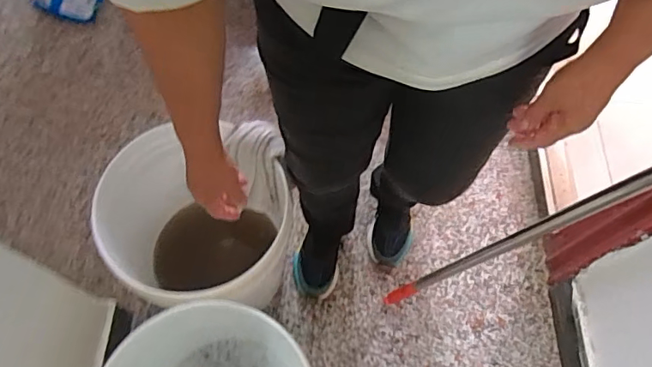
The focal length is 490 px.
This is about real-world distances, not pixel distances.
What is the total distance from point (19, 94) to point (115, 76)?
0.245m

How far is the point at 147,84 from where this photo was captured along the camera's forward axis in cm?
132.4

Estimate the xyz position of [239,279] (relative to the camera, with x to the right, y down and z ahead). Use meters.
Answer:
(-0.132, 0.148, 0.750)

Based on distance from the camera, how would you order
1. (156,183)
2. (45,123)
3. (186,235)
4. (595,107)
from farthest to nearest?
(45,123)
(186,235)
(156,183)
(595,107)

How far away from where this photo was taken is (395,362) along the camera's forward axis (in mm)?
1034

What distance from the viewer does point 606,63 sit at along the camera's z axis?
1.410ft

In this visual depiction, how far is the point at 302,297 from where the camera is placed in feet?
3.550

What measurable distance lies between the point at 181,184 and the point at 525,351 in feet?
2.672

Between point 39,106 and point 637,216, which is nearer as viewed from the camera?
point 637,216

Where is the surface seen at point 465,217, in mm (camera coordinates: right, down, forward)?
(338, 82, 1185)

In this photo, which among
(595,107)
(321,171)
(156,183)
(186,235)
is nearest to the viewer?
(595,107)

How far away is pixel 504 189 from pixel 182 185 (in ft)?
2.529

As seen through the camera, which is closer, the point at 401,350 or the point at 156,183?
the point at 156,183

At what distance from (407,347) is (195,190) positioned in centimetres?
66.7

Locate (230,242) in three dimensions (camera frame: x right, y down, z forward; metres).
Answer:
(-0.208, 0.128, 1.066)

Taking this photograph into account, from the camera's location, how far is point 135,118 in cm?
128.0

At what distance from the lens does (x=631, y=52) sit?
0.417m

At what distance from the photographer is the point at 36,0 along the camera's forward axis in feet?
4.629

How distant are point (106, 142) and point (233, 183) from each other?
812 millimetres

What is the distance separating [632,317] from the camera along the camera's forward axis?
83.1 centimetres

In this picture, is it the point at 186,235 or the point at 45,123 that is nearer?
the point at 186,235

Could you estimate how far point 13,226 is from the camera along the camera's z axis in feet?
3.704

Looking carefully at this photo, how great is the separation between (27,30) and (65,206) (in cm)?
58.9
